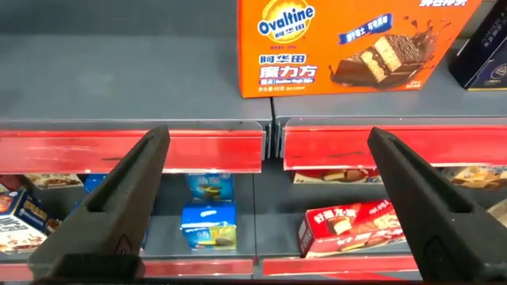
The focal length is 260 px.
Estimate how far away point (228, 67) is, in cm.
27.0
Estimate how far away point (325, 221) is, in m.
0.473
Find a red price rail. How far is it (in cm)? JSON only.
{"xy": [447, 119], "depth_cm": 22.7}
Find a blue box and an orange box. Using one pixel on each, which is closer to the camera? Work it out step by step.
Blue box: at (208, 218), depth ≈ 45.2 cm
Orange box: at (321, 47), depth ≈ 20.5 cm
Depths: 20.5 < 45.2
Answer: orange box
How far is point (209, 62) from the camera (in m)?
0.275
